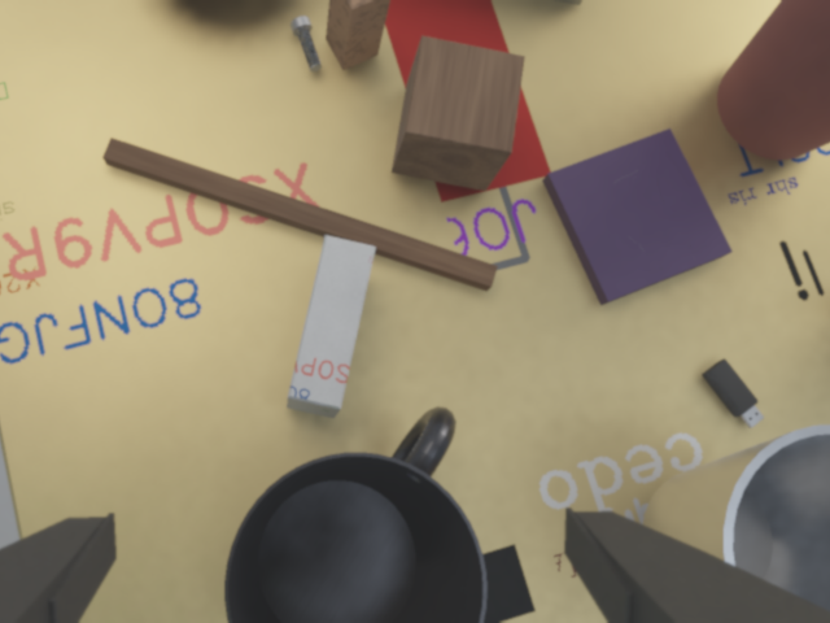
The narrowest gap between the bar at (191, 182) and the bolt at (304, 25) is 6 centimeters.
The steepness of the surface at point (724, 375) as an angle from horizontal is 0 degrees.
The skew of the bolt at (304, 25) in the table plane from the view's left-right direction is 70 degrees.
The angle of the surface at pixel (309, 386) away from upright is 90 degrees.
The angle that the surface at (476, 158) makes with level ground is 90 degrees.
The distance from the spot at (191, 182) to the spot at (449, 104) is 11 centimeters.
